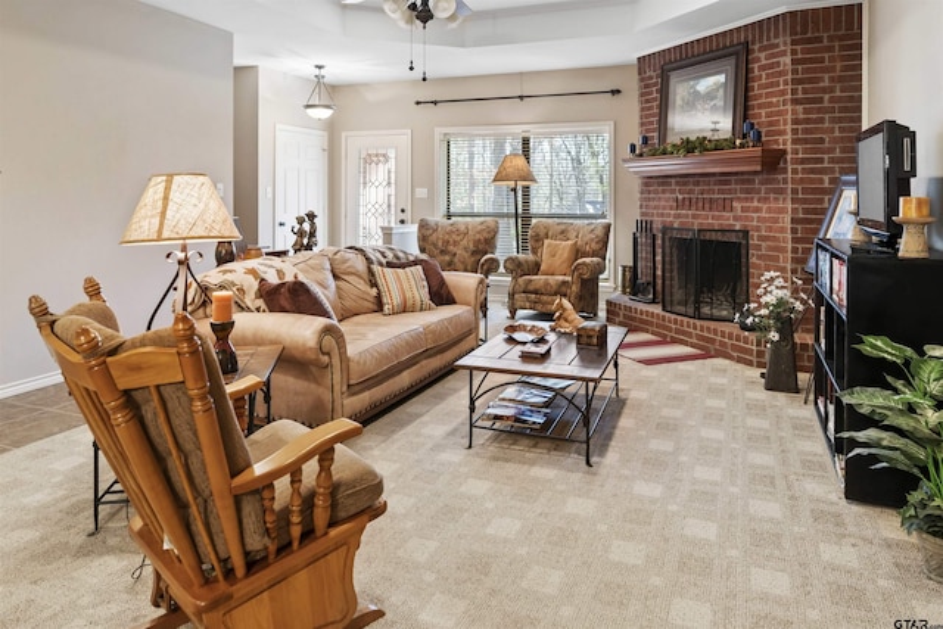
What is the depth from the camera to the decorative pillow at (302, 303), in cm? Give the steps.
Edge pixels: (259, 295), (330, 305)
Actual size parallel to the image plane ≈ 36.8 cm
Size in pixels = √((330 - 259)² + (305 - 295)²) = 72 px
Focal length ≈ 660 px
Distance from the camera = focal length × actual size / size in pixels = 660 × 36.8 / 72 = 337.3 cm
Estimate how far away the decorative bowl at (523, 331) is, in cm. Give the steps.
Edge pixels: (503, 330), (545, 336)
Actual size parallel to the image plane ≈ 24.7 cm
Size in pixels = √((545 - 503)² + (336 - 330)²) = 42 px
Distance from the camera = focal length × actual size / size in pixels = 660 × 24.7 / 42 = 388.1 cm
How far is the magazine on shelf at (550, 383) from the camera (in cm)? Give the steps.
Edge pixels: (518, 379), (572, 386)
Actual size parallel to the image plane ≈ 32.5 cm
Size in pixels = √((572 - 518)² + (386 - 379)²) = 54 px
Distance from the camera = focal length × actual size / size in pixels = 660 × 32.5 / 54 = 397.2 cm
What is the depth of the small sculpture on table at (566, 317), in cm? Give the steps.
Edge pixels: (565, 297), (565, 333)
Actual size parallel to the image plane ≈ 21.9 cm
Size in pixels = 333 - 297 = 36 px
Distance from the camera = focal length × actual size / size in pixels = 660 × 21.9 / 36 = 401.5 cm
